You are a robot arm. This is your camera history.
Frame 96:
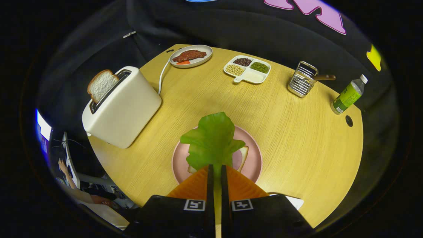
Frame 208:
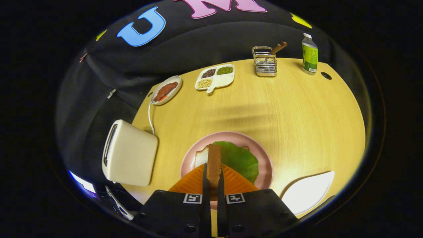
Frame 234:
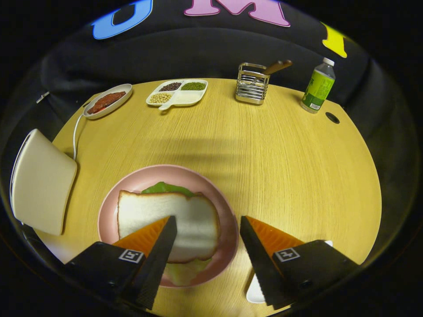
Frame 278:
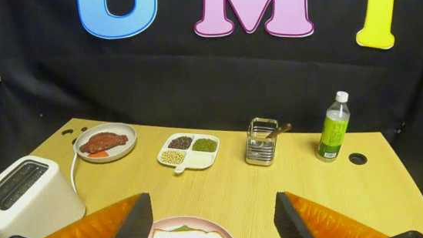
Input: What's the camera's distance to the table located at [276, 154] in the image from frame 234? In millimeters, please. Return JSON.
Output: {"answer_mm": 240}
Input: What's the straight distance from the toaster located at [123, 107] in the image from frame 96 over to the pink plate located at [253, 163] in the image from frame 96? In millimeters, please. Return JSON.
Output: {"answer_mm": 337}
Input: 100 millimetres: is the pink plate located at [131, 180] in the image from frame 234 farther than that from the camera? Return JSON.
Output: {"answer": true}
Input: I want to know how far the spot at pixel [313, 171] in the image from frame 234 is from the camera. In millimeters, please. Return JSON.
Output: {"answer_mm": 214}
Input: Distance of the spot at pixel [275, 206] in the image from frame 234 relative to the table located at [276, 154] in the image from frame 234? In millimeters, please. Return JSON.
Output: {"answer_mm": 106}
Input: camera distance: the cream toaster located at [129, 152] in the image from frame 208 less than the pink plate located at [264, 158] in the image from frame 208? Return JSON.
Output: {"answer": false}
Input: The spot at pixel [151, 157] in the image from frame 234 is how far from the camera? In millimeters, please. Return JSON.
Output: {"answer_mm": 246}
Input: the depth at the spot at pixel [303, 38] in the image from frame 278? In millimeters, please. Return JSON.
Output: {"answer_mm": 662}
